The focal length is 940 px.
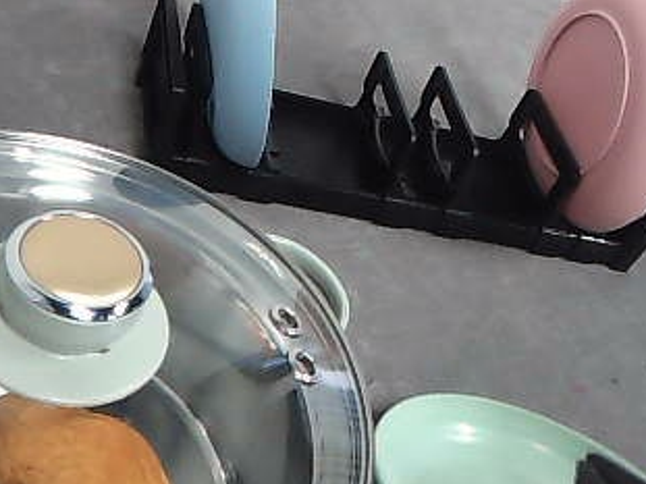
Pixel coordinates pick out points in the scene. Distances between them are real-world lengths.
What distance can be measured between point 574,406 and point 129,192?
36.8cm

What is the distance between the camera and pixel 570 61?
72.9 centimetres

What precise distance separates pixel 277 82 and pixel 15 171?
1.356 feet

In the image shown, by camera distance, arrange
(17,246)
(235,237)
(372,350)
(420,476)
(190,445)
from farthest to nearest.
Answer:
(372,350)
(420,476)
(190,445)
(235,237)
(17,246)

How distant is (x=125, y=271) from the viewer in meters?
0.295

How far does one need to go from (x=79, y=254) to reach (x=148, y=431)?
0.169 meters

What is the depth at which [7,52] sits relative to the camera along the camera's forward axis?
2.222 ft

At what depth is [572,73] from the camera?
0.725 m

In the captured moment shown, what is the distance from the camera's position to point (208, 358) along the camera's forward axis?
427mm

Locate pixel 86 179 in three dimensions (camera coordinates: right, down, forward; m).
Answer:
(-0.103, -0.027, 0.406)

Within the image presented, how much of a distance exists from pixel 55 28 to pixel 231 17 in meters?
0.231

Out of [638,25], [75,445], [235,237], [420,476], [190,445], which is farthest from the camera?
[638,25]

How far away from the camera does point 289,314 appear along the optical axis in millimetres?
396

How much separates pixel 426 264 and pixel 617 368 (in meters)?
0.156

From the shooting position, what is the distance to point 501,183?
0.774 meters

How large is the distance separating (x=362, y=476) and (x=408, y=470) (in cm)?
19.4

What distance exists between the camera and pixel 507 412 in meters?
0.578

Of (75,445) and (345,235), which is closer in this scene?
(75,445)

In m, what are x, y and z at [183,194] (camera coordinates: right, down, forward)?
(-0.062, -0.021, 0.414)

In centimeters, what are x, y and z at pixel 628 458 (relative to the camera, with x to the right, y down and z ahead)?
(19.9, 14.2, 62.5)

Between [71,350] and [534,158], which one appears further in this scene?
[534,158]

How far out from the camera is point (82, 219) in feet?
0.992

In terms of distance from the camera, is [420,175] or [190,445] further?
[420,175]
